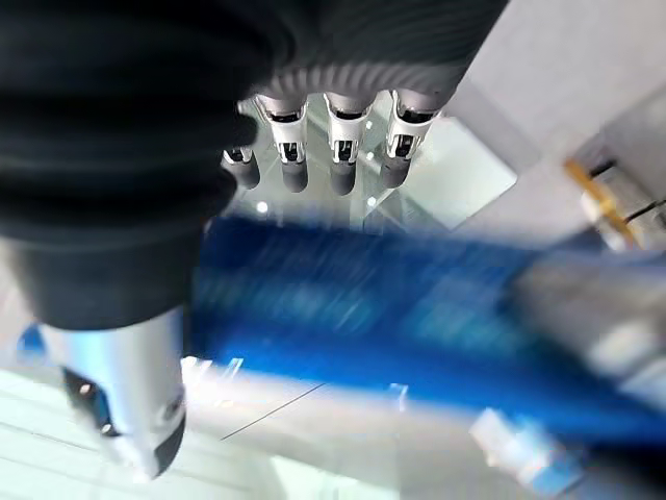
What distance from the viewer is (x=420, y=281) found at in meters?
0.136

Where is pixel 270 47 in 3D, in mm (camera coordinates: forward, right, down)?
(66, -9, -43)

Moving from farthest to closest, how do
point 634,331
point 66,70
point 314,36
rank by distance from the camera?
1. point 634,331
2. point 314,36
3. point 66,70

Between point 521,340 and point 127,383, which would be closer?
point 127,383

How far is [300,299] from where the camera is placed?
5.25 inches

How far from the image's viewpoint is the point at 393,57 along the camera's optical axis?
0.241 ft

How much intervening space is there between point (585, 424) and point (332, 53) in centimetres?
15.0

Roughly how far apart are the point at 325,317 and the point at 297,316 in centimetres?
1.1

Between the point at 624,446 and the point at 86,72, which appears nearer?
the point at 86,72

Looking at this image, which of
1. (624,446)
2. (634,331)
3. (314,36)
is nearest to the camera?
(314,36)

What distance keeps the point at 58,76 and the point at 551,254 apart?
15.9 centimetres

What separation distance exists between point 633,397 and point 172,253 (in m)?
0.165

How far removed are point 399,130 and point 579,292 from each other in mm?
99

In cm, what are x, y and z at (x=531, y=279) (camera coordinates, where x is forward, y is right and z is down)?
(13.2, 8.6, 0.6)

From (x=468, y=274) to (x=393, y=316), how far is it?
3.7cm

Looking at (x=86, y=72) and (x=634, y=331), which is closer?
(x=86, y=72)

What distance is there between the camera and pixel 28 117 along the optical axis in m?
0.049

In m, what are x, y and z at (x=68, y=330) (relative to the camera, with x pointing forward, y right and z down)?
(0.072, -0.054, 0.014)

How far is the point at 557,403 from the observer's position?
0.122m

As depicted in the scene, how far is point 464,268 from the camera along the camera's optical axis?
138 millimetres

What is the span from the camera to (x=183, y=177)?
0.064m

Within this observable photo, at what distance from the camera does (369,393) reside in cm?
12.2

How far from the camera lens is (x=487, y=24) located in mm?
71
